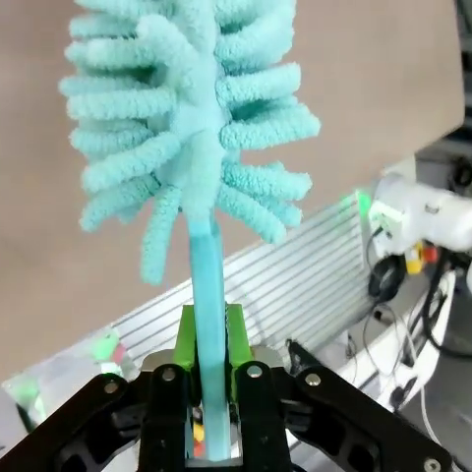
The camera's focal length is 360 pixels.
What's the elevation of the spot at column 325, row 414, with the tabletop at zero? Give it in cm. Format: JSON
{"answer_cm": 33.4}
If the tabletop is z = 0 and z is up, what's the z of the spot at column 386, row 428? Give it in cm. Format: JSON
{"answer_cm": 35.1}
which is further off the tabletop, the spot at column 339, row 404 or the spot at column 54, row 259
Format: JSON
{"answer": "spot at column 339, row 404"}
